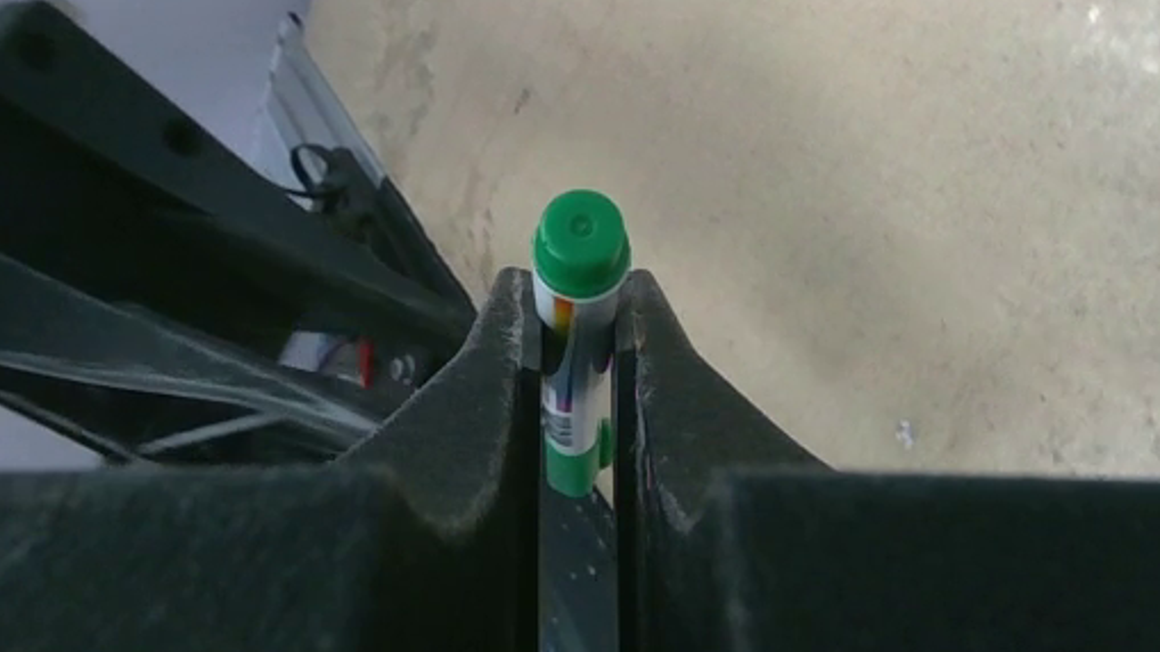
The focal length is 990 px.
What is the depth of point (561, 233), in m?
0.104
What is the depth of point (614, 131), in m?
0.361
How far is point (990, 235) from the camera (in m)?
0.226
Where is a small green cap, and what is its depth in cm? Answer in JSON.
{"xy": [584, 229], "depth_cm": 10.4}
